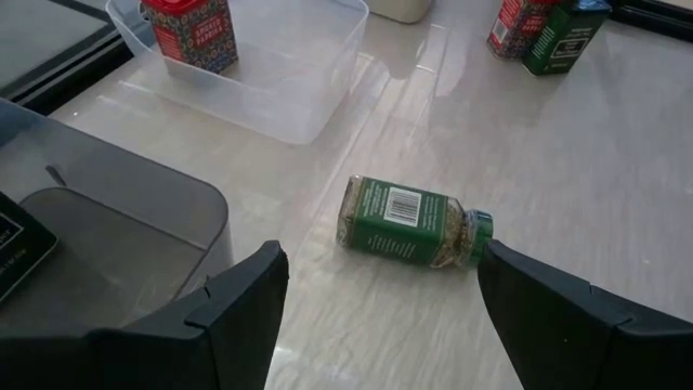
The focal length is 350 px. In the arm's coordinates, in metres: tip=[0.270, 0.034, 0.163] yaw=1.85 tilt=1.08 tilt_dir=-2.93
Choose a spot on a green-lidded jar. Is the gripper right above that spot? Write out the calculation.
Green-lidded jar: at (407, 223)
Where the gripper would land: (336, 383)
Gap right in the image ≈ 0.041 m
Gap up in the image ≈ 0.089 m
Image right, in the arm's axes = (cos(yaw), sin(yaw)) = (cos(1.85), sin(1.85)) = (-0.276, 0.961)
Image up, in the arm's axes = (-sin(yaw), cos(yaw)) = (-0.961, -0.276)
Move = gap right * image right + gap up * image up = 0.041 * (-0.276, 0.961) + 0.089 * (-0.961, -0.276) = (-0.097, 0.015) m
Goal = tip + move = (0.270, 0.034) + (-0.097, 0.015) = (0.173, 0.049) m
Length of the move = sqrt((-0.097)^2 + 0.015^2) = 0.098 m
Lined up (within 0.02 m)? 0.098 >= 0.02, so no
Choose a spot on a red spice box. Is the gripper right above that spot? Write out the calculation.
Red spice box: at (191, 22)
Where the gripper would land: (336, 383)
Gap right in the image ≈ -0.145 m
Gap up in the image ≈ 0.261 m
Image right, in the arm's axes = (cos(yaw), sin(yaw)) = (cos(1.85), sin(1.85)) = (-0.276, 0.961)
Image up, in the arm's axes = (-sin(yaw), cos(yaw)) = (-0.961, -0.276)
Move = gap right * image right + gap up * image up = -0.145 * (-0.276, 0.961) + 0.261 * (-0.961, -0.276) = (-0.211, -0.211) m
Goal = tip + move = (0.270, 0.034) + (-0.211, -0.211) = (0.059, -0.177) m
Length of the move = sqrt((-0.211)^2 + (-0.211)^2) = 0.298 m
Lined up (within 0.02 m)? 0.298 >= 0.02, so no
